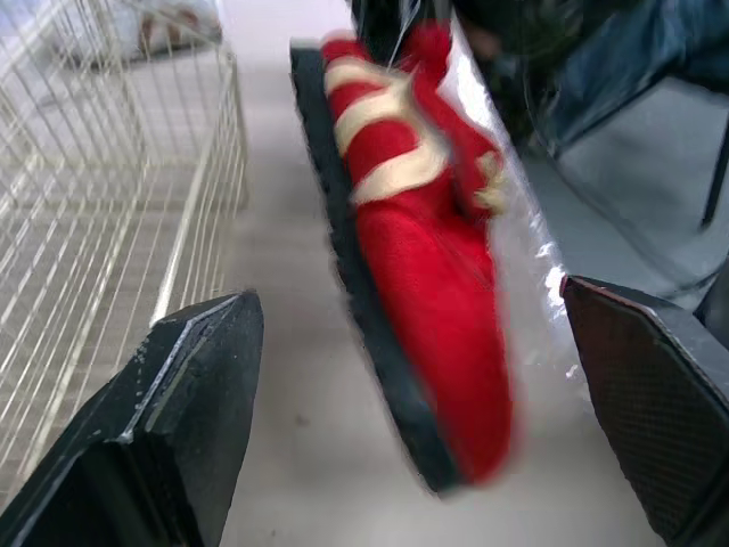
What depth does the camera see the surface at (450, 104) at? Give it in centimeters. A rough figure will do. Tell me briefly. Depth: 16 centimetres.
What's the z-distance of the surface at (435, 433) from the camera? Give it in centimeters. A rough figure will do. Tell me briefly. Maybe 10 centimetres.
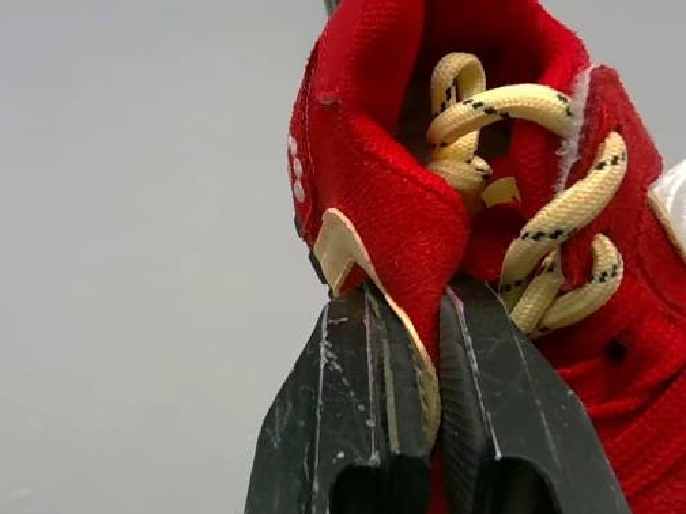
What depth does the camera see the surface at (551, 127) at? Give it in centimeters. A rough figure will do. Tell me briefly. Depth: 8 centimetres.
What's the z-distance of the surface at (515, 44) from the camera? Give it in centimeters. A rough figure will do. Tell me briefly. Maybe 10 centimetres.
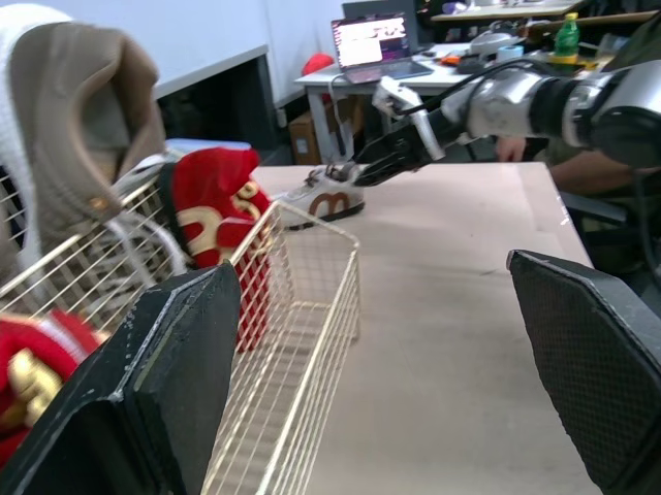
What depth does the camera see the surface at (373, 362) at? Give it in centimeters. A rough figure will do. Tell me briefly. Depth: 37 centimetres.
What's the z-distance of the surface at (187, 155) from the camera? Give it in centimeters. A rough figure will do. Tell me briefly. Maybe 30 centimetres.
